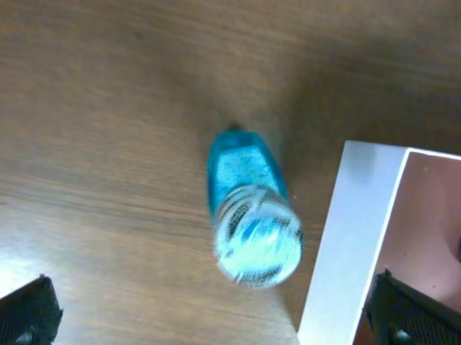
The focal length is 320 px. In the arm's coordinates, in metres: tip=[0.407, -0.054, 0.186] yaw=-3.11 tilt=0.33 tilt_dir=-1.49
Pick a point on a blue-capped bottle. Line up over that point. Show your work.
Blue-capped bottle: pixel (258, 230)
Spot straight below the gripper: (218, 189)
Gap right in the picture: about 0.020 m
Gap up in the picture: about 0.002 m
Picture right, in the arm's axes = (cos(yaw), sin(yaw)) = (cos(-3.11), sin(-3.11)) = (-1.000, -0.032)
Picture up, in the arm's axes = (-sin(yaw), cos(yaw)) = (0.032, -1.000)
Move = gap right * picture right + gap up * picture up = 0.020 * (-1.000, -0.032) + 0.002 * (0.032, -1.000) = (-0.020, -0.003) m
New position = tip + move = (0.407, -0.054) + (-0.020, -0.003) = (0.387, -0.057) m
Distance to move = sqrt((-0.020)^2 + (-0.003)^2) = 0.02022 m
Lined up already (within 0.02 m)? 0.02022 >= 0.02, so no
